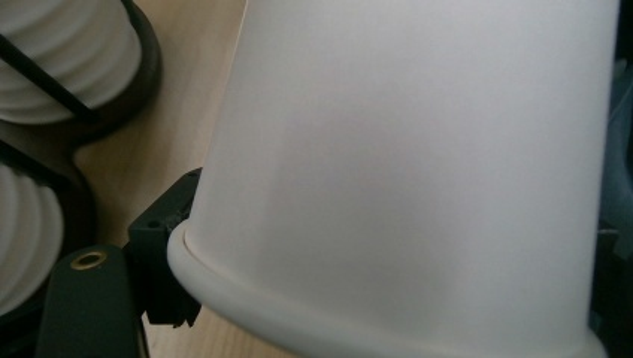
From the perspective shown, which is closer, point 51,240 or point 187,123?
point 51,240

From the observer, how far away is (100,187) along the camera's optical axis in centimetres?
16.8

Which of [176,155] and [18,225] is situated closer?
[18,225]

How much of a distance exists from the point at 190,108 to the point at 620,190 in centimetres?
26.2

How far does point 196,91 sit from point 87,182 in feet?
0.251

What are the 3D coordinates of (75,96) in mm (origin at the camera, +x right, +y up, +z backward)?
(-113, 39, -151)

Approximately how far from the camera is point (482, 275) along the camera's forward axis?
0.155 ft

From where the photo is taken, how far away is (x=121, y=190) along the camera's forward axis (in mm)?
169

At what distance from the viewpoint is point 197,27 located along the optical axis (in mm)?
208

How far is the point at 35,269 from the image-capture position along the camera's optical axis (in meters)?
0.132

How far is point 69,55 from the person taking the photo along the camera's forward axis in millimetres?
135

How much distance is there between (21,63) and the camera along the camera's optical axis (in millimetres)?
120

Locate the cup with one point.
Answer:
(418, 170)

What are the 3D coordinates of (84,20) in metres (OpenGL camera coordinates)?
(-0.096, 0.066, -0.133)

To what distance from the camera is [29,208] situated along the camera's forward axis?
0.128 metres

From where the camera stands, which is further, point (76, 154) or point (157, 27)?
point (157, 27)

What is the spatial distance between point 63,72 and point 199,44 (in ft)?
0.278
